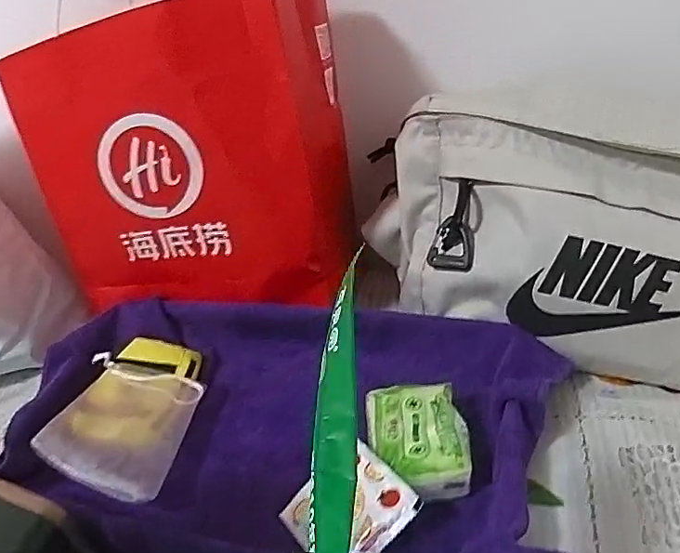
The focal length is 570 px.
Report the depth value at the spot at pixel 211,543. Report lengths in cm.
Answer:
25.6
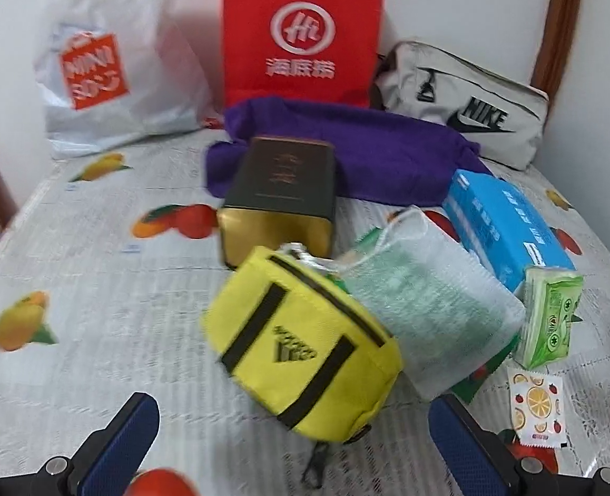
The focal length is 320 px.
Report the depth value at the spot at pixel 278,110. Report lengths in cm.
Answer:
45.3
